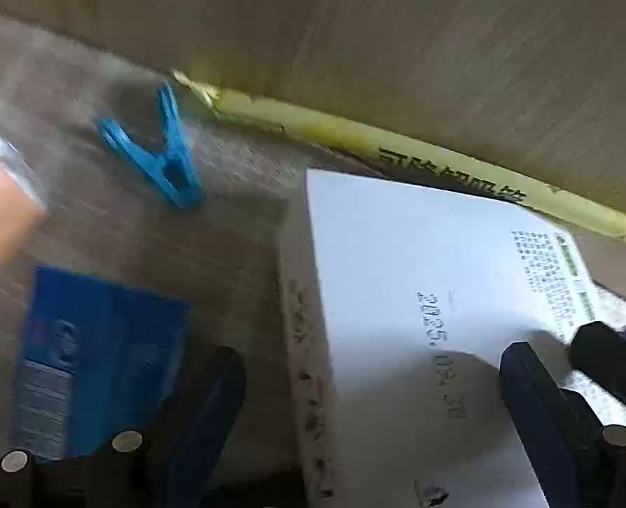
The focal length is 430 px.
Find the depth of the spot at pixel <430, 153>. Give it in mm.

The spot at pixel <430, 153> appears at a camera distance of 159 millimetres.

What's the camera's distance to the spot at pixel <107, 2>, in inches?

The spot at pixel <107, 2> is at a depth of 5.4 inches.

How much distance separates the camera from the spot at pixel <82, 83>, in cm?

In camera coordinates, the spot at pixel <82, 83> has a depth of 15.4 centimetres.

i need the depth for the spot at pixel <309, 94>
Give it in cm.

The z-distance from the camera to the spot at pixel <309, 94> is 15.4 centimetres.

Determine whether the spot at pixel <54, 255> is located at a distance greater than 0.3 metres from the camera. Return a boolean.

false

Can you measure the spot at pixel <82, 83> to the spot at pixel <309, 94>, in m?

The distance from the spot at pixel <82, 83> to the spot at pixel <309, 94> is 0.098 metres.

